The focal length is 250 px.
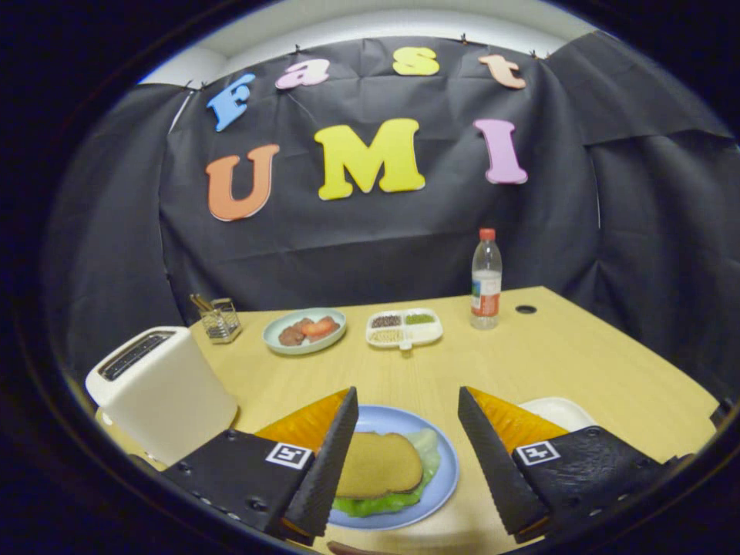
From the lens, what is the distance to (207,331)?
530 millimetres

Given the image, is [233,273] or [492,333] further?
[233,273]

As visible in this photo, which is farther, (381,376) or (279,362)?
(279,362)

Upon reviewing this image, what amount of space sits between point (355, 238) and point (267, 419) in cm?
64.5

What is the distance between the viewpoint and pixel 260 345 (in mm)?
524

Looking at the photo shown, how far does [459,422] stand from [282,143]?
1.015 metres

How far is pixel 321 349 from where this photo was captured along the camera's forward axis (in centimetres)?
48.2

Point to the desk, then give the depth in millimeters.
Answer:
[570,362], 281 millimeters

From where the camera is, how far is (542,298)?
544 mm

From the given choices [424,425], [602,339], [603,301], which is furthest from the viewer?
[603,301]

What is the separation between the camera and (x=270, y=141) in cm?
74.1

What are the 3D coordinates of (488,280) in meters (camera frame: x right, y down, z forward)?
(0.220, 0.007, 0.428)

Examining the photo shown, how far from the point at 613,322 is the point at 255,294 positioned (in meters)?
1.384

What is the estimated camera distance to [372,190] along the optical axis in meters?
0.761

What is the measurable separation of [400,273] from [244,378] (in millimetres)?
585

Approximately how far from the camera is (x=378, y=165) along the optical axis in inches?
29.19

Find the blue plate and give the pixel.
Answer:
(446, 470)

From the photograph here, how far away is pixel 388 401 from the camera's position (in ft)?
1.005

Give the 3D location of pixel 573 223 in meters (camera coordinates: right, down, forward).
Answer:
(0.732, -0.239, 0.666)
